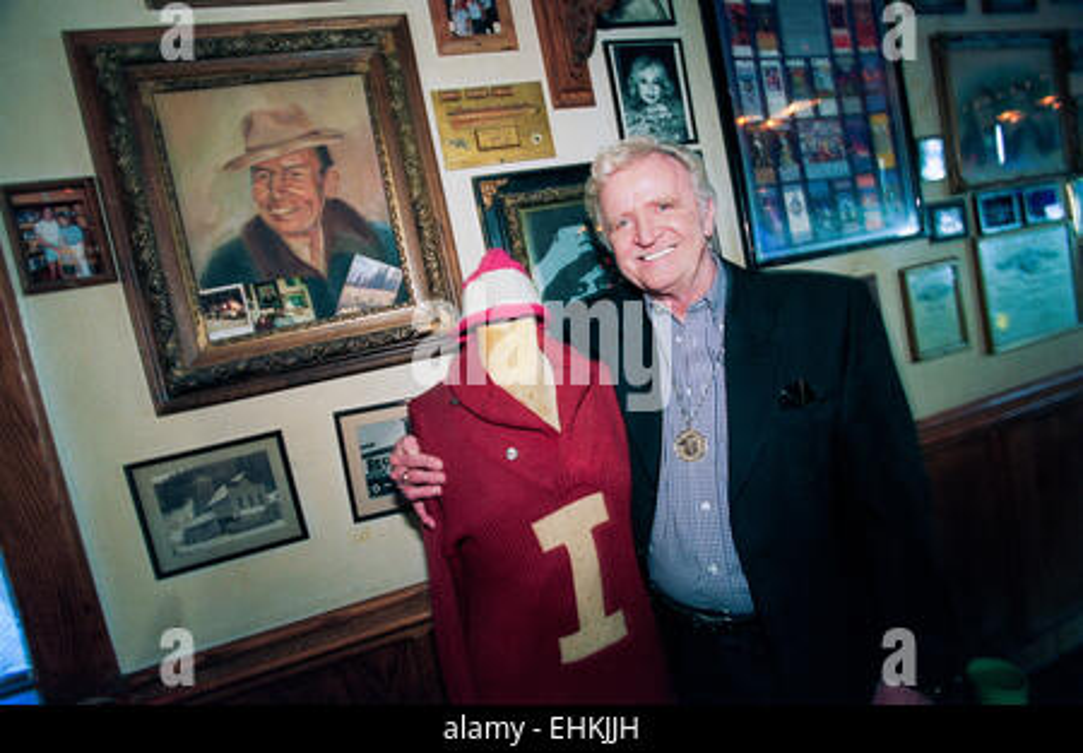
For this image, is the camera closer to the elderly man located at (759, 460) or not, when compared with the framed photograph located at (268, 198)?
yes
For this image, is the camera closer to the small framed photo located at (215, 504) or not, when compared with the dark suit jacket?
no
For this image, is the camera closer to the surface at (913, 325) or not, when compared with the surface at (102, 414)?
no
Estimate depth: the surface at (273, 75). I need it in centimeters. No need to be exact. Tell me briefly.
About 120 cm.
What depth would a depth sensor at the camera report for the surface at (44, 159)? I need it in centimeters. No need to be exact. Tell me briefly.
Roughly 111 cm.
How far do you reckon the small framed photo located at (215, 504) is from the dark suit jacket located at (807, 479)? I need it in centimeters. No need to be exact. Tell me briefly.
Roughly 115 cm.
